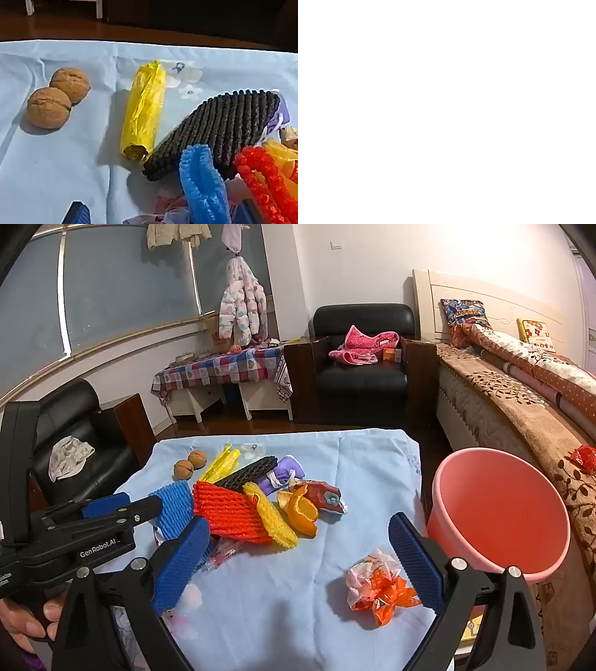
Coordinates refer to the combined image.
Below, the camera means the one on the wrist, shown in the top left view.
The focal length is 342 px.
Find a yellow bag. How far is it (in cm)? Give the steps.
Location: (141, 110)
Opposite edges: (126, 107), (160, 114)
Size in pixels = sqrt((160 - 126)^2 + (114 - 107)^2) = 35 px
Real size ≈ 2.9 cm
Depth = focal length * real size / size in pixels = 342 * 2.9 / 35 = 28.3 cm
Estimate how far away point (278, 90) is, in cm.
34.6
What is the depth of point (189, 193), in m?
0.14
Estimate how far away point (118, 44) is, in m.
0.36
